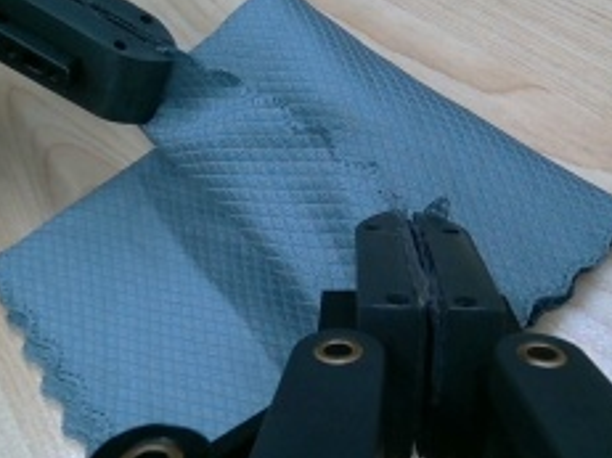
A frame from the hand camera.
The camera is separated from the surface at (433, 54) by 20 centimetres.
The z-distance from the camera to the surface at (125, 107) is 15 centimetres.
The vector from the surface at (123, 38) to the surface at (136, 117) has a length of 2 centimetres.
